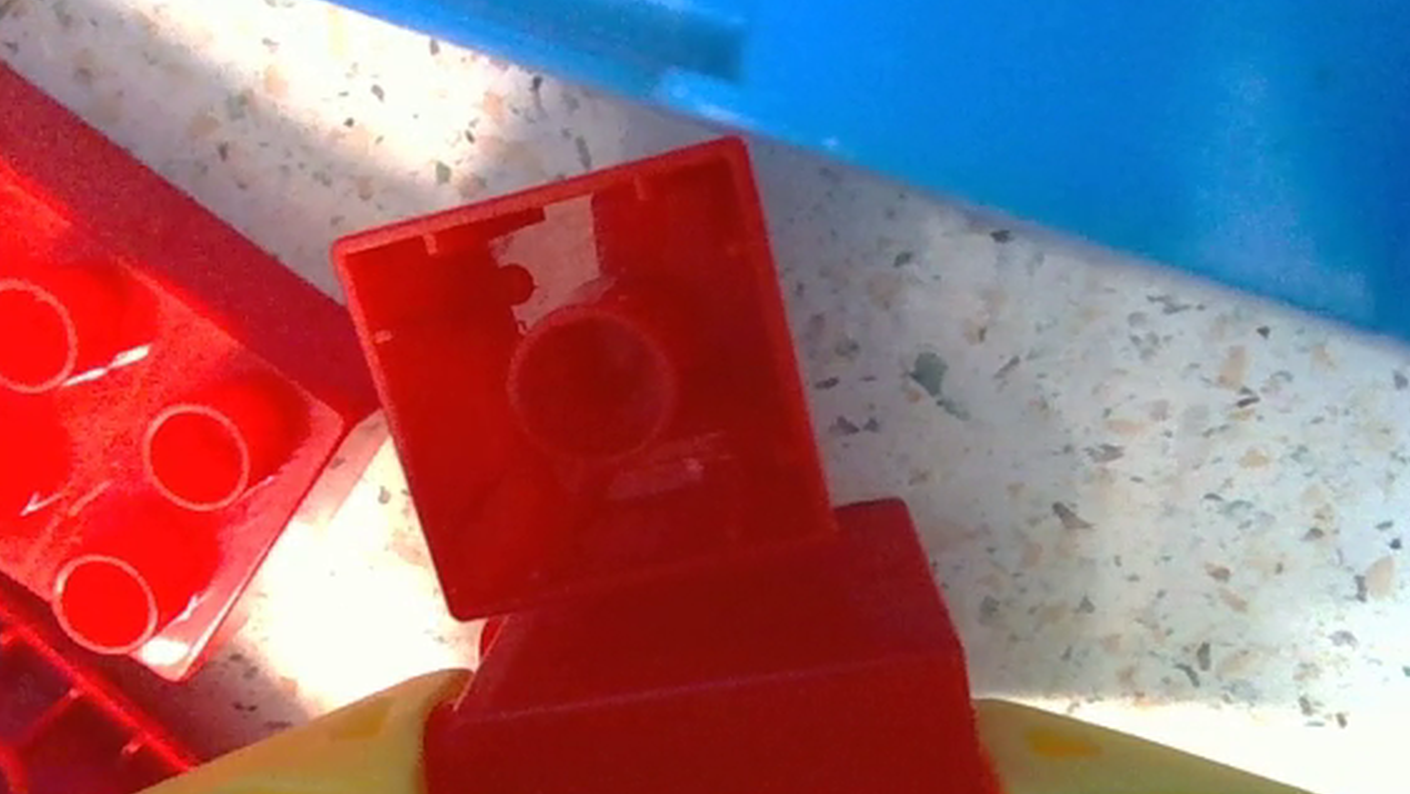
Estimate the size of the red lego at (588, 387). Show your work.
True span ≈ 3.1 cm
Endpoints: (397, 438), (787, 336)
Apparent span = √((787 − 397)² + (438 − 336)²) = 403 px
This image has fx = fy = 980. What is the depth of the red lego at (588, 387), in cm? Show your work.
Depth = focal length × true span ÷ apparent span = 980 × 3.1 ÷ 403 = 7.5 cm
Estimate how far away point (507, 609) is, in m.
0.078
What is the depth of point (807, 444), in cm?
7.4
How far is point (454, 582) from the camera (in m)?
0.078
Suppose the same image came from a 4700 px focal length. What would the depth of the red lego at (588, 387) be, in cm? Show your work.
Depth = focal length × true span ÷ apparent span = 4700 × 3.1 ÷ 403 = 36.2 cm
